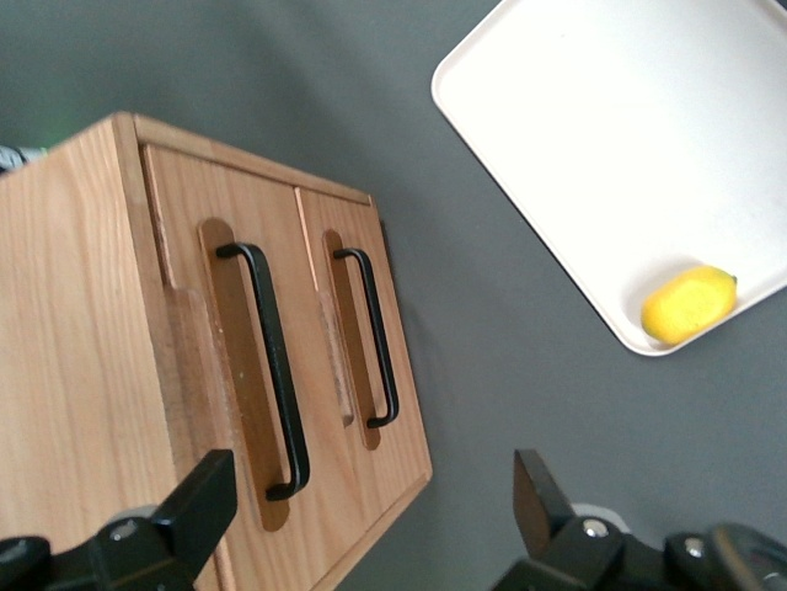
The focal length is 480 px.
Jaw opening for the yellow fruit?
5.0 cm.

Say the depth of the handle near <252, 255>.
30.5 cm.

